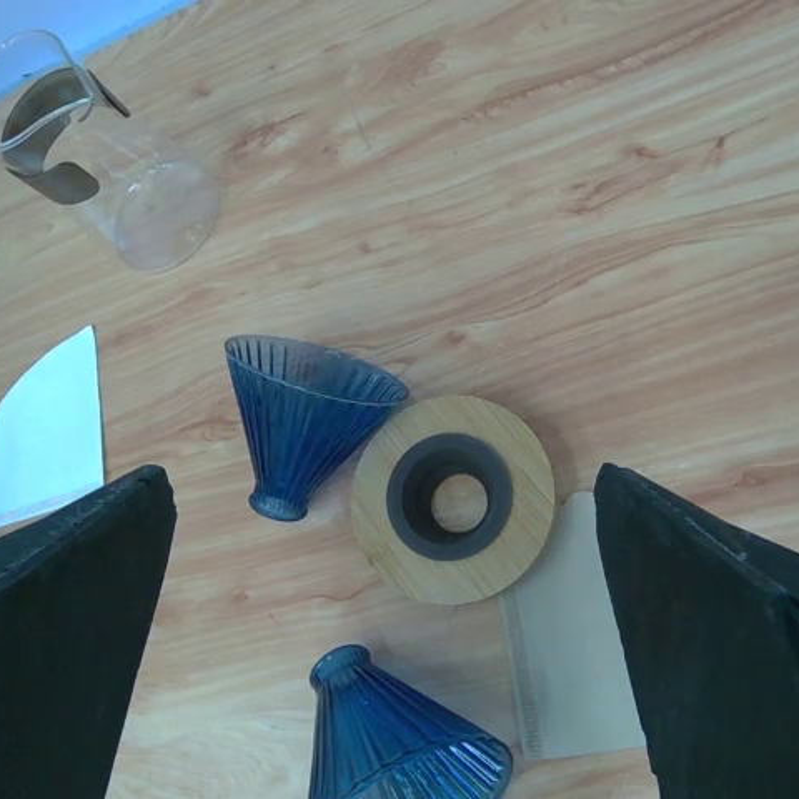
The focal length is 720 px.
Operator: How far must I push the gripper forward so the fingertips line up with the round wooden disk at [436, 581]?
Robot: 6.3 centimetres.
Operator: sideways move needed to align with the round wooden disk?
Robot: Right: 3.0 centimetres.
